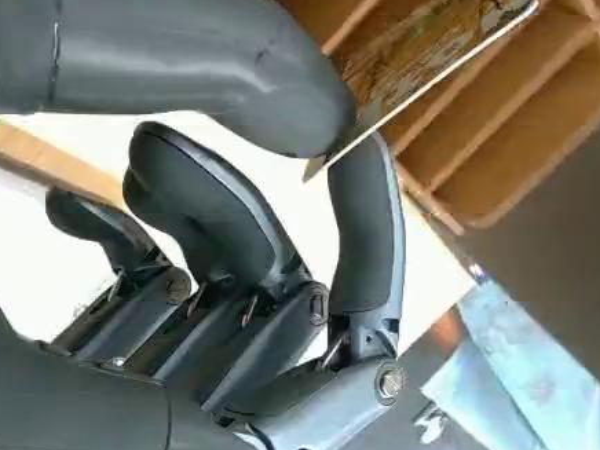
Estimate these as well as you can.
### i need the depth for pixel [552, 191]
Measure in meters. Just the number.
0.357

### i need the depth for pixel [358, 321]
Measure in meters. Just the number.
0.135

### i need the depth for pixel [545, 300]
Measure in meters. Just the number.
0.326

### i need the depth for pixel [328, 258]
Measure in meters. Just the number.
0.464

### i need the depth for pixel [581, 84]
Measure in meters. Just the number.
0.260

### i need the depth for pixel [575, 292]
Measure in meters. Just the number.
0.317

